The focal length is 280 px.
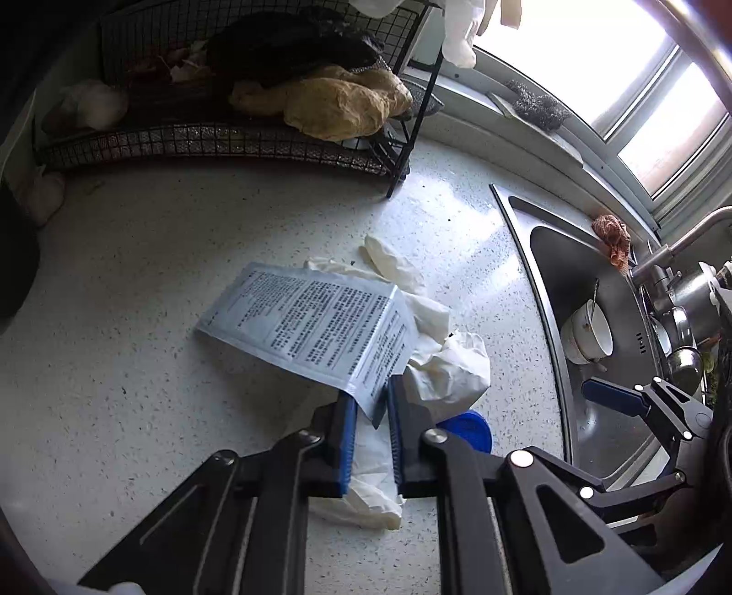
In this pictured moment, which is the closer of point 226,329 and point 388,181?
point 226,329

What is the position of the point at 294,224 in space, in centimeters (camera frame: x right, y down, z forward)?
(-5.4, -6.0, 18.9)

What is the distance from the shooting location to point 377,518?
0.11m

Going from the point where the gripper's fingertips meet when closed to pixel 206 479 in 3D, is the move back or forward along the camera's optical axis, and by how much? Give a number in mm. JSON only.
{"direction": "back", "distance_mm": 75}

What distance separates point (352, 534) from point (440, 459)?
0.10 meters

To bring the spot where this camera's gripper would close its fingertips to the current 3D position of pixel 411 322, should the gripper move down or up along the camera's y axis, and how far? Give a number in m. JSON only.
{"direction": "up", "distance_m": 0.028}

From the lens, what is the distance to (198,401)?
0.12 meters

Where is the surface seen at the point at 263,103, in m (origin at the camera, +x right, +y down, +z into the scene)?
(-0.077, -0.147, 0.150)

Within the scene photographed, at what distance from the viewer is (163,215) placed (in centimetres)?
15.9

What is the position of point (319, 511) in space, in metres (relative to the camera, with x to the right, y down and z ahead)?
(-0.026, 0.102, 0.111)

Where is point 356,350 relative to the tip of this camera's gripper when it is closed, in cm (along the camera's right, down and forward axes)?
(-0.6, -1.7, -1.6)

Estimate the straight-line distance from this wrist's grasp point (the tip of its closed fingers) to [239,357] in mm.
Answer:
73

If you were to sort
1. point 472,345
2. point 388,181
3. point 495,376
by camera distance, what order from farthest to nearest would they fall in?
1. point 388,181
2. point 495,376
3. point 472,345

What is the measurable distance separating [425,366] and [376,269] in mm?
83

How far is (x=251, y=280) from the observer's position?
0.15 meters

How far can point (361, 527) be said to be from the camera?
0.388ft

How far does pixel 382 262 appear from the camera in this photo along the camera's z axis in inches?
7.45

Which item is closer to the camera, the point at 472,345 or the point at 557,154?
the point at 472,345

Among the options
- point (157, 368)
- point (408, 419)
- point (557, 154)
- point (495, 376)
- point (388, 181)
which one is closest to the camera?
point (408, 419)

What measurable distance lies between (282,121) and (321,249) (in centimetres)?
10.8

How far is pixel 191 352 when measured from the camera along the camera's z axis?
132 millimetres

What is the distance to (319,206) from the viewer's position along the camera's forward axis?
0.20 meters

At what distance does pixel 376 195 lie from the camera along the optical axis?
228 mm

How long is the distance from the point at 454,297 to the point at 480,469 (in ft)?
0.50

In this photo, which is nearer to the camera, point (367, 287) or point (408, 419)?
point (408, 419)

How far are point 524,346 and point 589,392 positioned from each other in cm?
7.1

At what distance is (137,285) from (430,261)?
0.21 metres
